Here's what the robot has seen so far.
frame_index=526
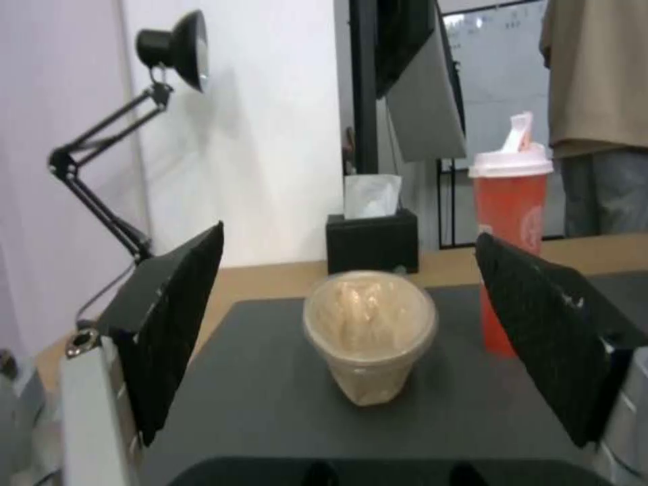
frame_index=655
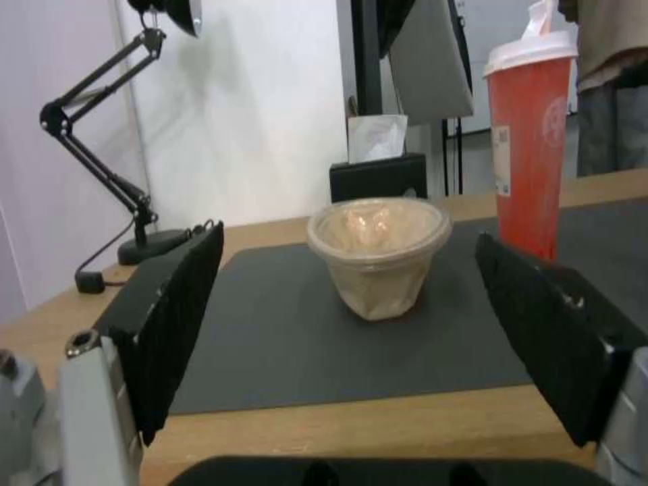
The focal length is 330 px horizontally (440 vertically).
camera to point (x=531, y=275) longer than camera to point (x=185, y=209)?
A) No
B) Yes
A
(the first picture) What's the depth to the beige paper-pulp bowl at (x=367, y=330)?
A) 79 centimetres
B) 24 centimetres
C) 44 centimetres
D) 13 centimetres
C
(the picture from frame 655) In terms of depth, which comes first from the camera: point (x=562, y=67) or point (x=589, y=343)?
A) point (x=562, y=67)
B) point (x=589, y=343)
B
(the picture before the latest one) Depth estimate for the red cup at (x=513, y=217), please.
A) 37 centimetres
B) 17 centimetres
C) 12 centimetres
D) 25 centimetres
A
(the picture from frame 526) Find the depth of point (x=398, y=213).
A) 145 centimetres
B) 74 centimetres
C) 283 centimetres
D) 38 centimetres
B
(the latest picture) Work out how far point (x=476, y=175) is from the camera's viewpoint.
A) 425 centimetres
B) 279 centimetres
B
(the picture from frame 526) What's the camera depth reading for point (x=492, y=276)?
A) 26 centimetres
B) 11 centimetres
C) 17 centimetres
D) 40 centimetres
B
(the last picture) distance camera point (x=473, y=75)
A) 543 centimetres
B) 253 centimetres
B
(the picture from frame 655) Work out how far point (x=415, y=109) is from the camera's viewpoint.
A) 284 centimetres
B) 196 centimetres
B
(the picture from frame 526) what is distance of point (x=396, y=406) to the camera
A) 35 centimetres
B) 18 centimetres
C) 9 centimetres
A
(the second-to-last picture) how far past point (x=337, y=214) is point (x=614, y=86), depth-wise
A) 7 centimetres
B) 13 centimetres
B
